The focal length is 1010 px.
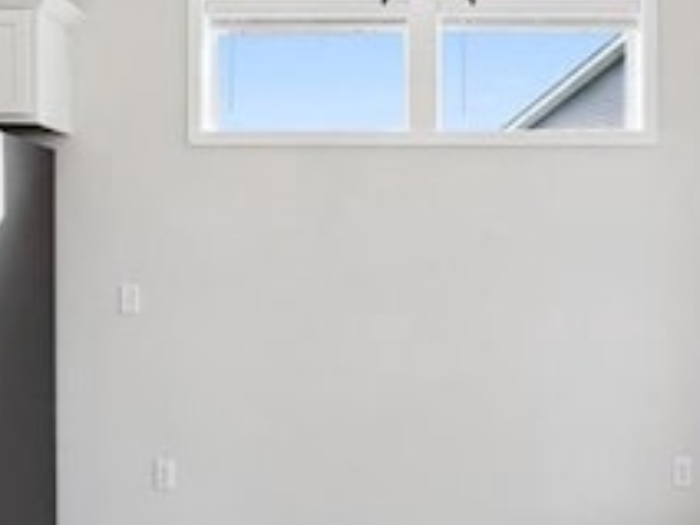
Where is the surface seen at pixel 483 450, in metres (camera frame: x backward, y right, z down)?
(-4.32, 0.59, 0.82)

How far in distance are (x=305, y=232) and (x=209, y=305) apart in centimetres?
52

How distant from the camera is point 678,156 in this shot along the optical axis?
4.27 m

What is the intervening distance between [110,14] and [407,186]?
4.86 feet

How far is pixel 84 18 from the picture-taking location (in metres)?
4.45

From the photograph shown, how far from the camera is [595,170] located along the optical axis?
169 inches

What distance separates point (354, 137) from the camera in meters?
4.35

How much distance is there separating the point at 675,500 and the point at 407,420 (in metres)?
1.21

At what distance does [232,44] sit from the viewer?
14.9 ft

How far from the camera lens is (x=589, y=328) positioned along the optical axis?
169 inches

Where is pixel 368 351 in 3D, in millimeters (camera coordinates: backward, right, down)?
(-4362, 92, 389)

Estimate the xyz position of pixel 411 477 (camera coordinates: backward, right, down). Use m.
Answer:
(-4.34, 0.28, 0.93)

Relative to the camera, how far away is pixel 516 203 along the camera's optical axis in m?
4.31

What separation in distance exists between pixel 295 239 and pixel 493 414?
115 cm

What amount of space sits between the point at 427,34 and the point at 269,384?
167 cm

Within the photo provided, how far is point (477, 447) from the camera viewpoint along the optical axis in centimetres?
432

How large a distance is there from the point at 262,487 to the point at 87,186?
150 cm

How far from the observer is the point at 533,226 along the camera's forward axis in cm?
431
